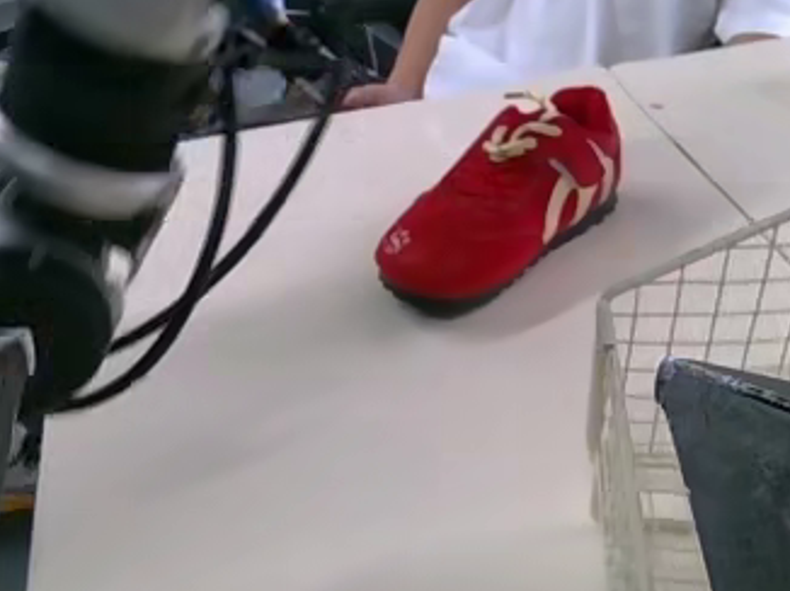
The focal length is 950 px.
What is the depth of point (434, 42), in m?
1.093
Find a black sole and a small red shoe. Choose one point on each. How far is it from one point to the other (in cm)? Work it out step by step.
Black sole: pixel (444, 311), depth ≈ 47.5 cm
Small red shoe: pixel (536, 180), depth ≈ 48.1 cm
Difference in the image plane ≈ 8.2 cm
Depth difference = 48.1 - 47.5 = 0.6 cm
Distance = sqrt(difference in the image plane^2 + depth difference^2) = sqrt(8.2^2 + 0.6^2) = 8.2 cm
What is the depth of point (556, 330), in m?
0.450
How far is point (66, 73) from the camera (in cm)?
26.4
